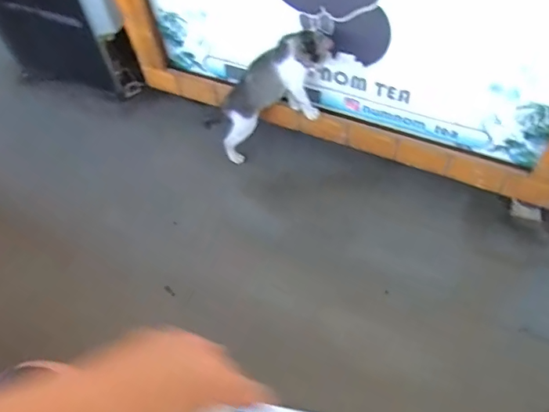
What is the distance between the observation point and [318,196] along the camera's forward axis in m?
1.391

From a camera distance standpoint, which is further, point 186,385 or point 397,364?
point 397,364

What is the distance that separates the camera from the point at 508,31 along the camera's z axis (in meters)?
0.935

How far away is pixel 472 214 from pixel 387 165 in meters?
0.256

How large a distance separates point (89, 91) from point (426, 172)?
46.45 inches

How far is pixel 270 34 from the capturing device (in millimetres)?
1265

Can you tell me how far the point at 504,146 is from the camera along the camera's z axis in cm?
112.7

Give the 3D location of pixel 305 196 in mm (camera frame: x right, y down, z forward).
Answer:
(91, -28, 1397)

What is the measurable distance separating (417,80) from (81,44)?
1.118 m

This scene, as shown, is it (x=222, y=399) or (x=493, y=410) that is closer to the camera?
(x=222, y=399)

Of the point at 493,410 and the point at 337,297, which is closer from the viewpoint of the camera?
the point at 493,410

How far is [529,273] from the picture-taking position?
46.09 inches

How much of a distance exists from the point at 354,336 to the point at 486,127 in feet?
2.004

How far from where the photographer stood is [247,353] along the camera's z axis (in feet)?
3.977

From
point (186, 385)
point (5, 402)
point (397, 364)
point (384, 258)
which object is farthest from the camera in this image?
point (384, 258)

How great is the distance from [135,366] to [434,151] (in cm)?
105.8

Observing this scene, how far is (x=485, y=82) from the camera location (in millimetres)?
1029

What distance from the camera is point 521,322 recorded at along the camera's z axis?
1129 mm

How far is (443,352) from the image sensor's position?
118.5cm

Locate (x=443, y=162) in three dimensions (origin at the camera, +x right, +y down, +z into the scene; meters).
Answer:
(0.428, -0.110, 1.217)

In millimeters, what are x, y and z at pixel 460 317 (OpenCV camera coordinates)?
(466, 280, 1208)

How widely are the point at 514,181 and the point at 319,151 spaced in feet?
1.635

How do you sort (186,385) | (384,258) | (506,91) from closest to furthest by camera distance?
(186,385)
(506,91)
(384,258)
